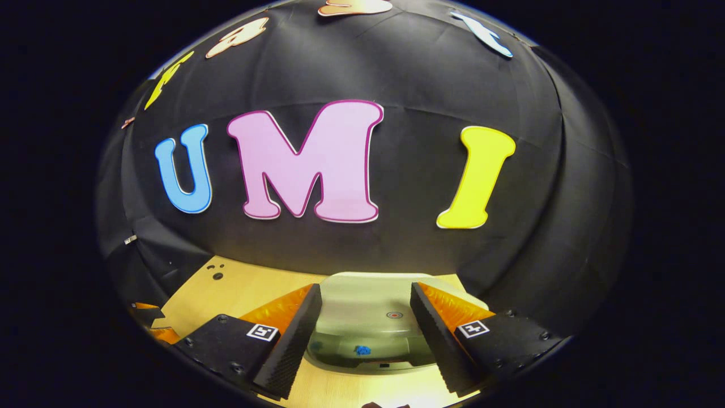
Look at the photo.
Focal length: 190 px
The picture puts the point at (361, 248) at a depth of 48.7 centimeters.
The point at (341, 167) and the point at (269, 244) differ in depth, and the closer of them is the point at (341, 167).
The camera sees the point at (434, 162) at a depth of 34.4 centimeters.
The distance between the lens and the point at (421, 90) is 26.6 centimeters.
